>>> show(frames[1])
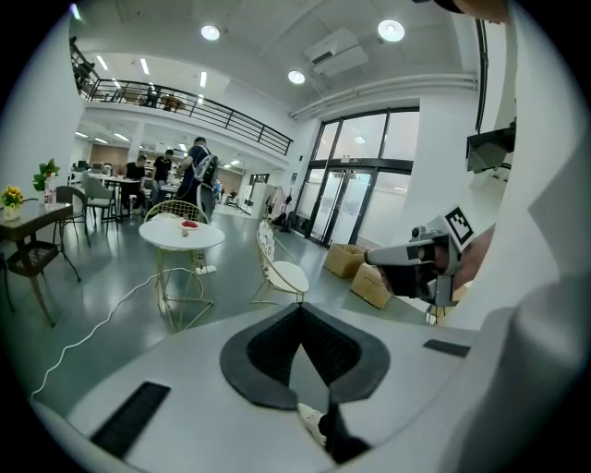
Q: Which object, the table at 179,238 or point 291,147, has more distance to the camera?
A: point 291,147
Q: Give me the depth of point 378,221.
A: 3.05 metres
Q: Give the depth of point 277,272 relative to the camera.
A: 0.72 metres
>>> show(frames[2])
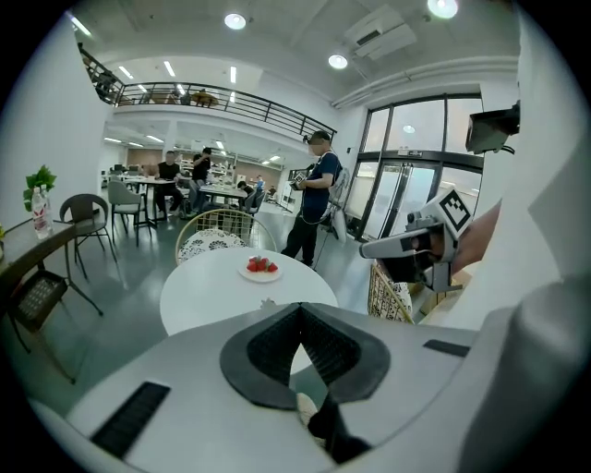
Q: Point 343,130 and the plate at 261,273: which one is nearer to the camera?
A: the plate at 261,273
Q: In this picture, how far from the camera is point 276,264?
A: 0.52 metres
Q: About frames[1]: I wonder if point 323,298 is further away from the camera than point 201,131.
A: no
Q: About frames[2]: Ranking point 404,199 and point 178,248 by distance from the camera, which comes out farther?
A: point 404,199
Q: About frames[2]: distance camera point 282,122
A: 3.79 metres
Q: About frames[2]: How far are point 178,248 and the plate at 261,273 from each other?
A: 0.49 metres
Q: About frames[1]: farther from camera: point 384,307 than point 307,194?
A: no
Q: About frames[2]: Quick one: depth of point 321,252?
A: 2.69 metres
